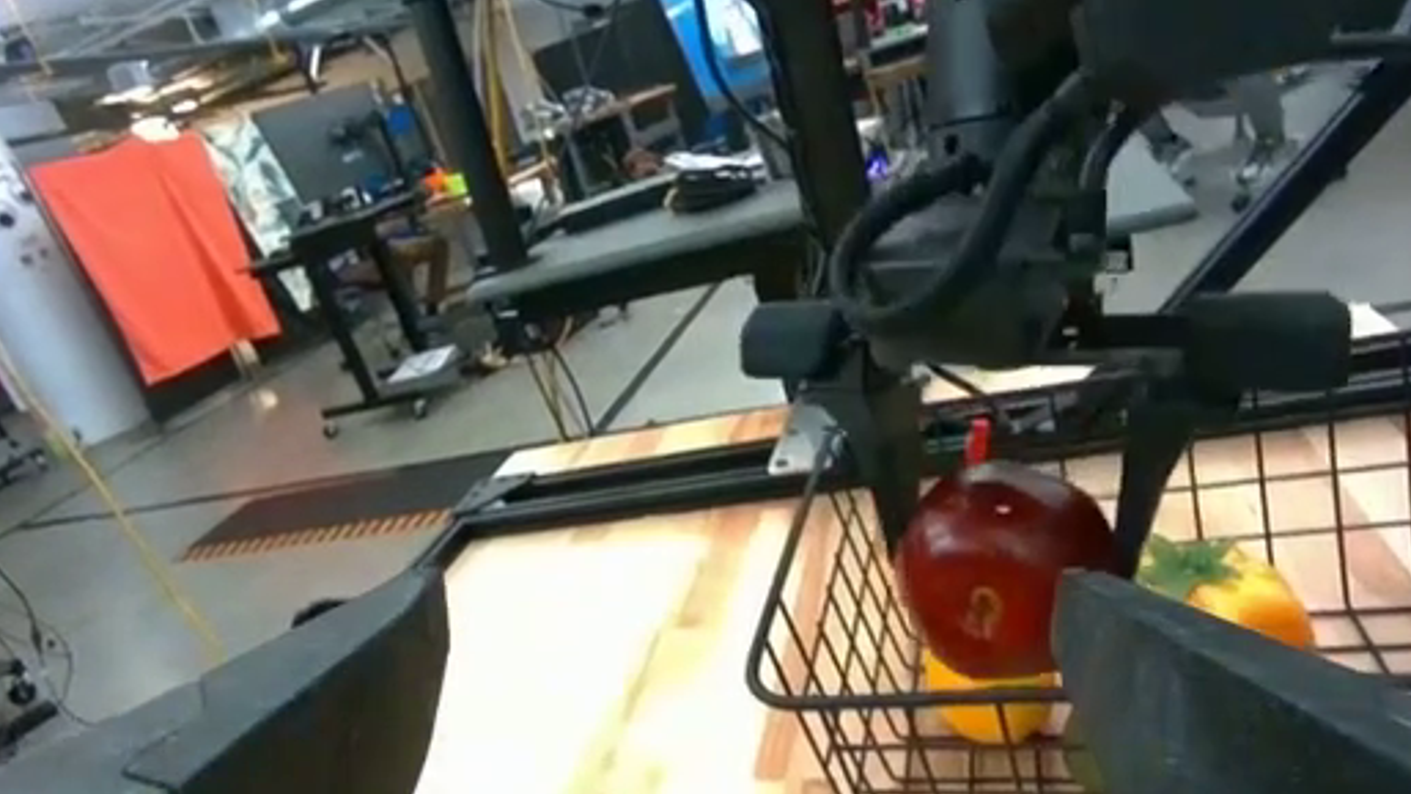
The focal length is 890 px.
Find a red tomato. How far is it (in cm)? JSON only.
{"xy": [1006, 528], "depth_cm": 29.9}
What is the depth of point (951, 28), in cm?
28.4
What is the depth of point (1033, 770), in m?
0.383
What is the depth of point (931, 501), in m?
0.325
